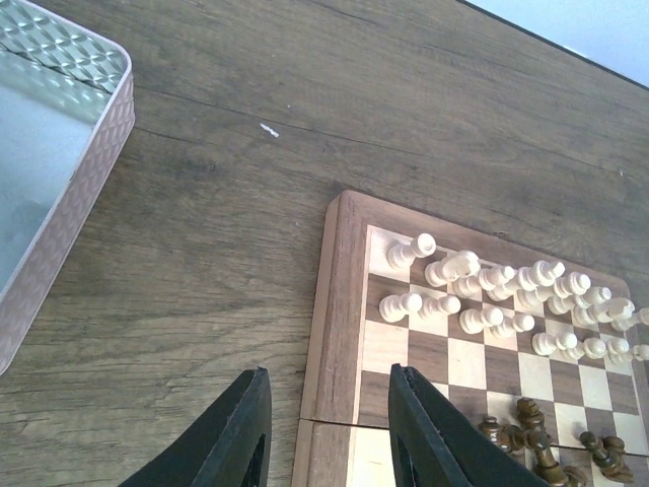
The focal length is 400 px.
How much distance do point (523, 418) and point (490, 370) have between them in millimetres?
34

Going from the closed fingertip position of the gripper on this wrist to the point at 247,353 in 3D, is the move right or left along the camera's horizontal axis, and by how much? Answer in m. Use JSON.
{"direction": "left", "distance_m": 0.047}

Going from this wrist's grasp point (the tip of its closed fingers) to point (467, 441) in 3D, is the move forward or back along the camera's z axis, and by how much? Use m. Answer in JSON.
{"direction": "back", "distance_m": 0.036}

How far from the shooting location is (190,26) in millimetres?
286

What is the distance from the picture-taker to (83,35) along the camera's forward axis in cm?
20.1

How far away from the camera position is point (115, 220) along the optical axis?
0.223 meters

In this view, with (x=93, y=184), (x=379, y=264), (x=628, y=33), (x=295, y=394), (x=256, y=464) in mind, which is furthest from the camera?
(x=628, y=33)

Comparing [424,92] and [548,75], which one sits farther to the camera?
[548,75]

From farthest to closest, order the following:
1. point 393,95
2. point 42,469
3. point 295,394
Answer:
point 393,95 → point 295,394 → point 42,469

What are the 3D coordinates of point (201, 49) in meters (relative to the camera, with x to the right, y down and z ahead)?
(-0.092, -0.142, 0.283)

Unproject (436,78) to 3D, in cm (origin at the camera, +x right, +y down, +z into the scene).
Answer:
(10.4, -16.2, 38.1)

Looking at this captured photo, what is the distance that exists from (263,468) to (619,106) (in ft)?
2.067

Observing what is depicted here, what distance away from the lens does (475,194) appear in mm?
350

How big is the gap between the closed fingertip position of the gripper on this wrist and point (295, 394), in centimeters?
14.8

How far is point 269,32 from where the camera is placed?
314mm

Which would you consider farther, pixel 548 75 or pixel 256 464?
pixel 548 75

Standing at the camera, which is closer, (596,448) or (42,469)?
(42,469)

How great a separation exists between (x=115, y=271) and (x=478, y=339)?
229mm

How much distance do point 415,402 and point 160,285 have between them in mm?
186

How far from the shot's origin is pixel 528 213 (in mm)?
371

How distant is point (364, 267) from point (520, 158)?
0.798ft

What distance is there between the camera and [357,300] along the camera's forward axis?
0.240 meters

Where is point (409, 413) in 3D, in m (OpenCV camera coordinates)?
(0.015, 0.030, 0.072)

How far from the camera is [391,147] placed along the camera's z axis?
1.074 feet

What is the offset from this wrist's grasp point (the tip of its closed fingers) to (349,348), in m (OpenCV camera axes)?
(0.011, 0.023, 0.132)

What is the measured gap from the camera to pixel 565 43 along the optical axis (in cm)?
54.2

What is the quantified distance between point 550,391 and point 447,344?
91 mm
